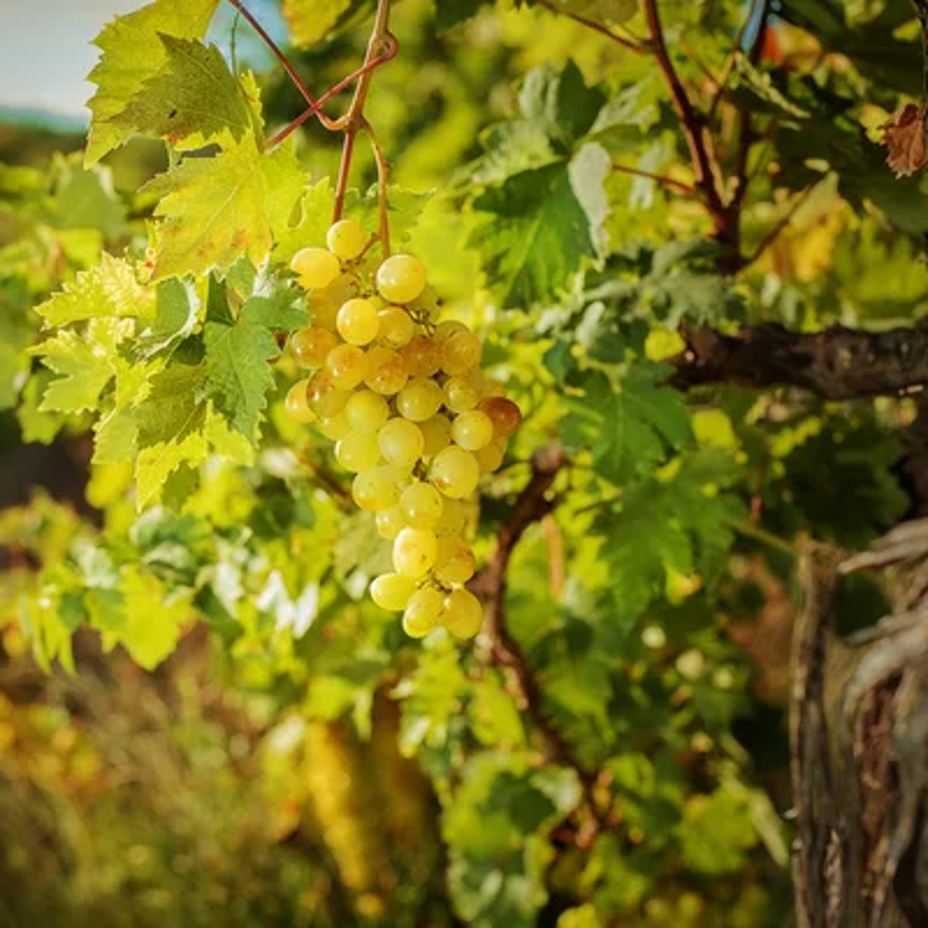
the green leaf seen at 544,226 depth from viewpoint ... 0.691 meters
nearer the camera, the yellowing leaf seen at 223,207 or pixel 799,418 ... The yellowing leaf seen at 223,207
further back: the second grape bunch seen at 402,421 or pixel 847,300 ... Pixel 847,300
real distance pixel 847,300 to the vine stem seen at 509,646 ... 0.289 meters
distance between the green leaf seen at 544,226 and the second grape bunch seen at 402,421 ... 0.184 meters
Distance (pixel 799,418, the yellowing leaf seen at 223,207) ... 0.435 meters
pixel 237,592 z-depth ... 0.802 meters
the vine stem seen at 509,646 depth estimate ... 0.874 meters
